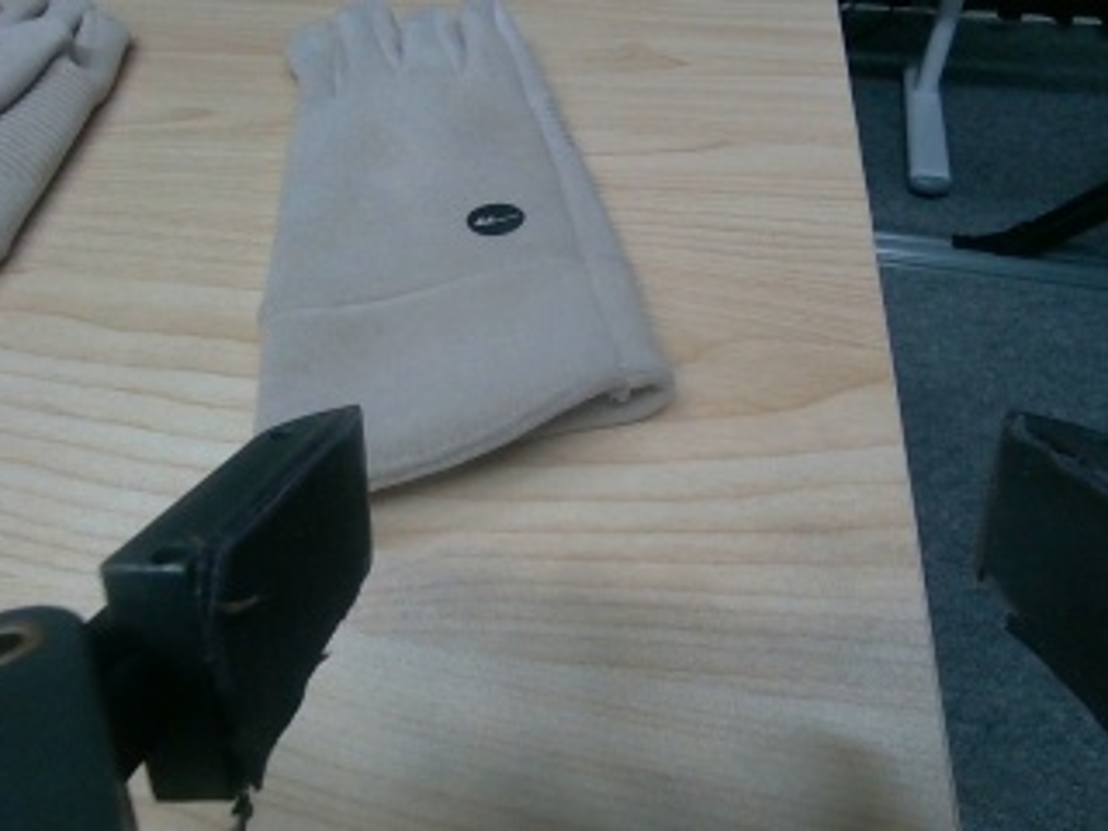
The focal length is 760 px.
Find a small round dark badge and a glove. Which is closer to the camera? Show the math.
Small round dark badge: at (493, 219), depth ≈ 19.3 cm
Glove: at (455, 309), depth ≈ 17.2 cm
Compare the depths: 17.2 < 19.3
Closer to the camera: glove
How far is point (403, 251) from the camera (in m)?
0.188
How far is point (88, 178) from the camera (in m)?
0.238
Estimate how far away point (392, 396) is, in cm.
16.0
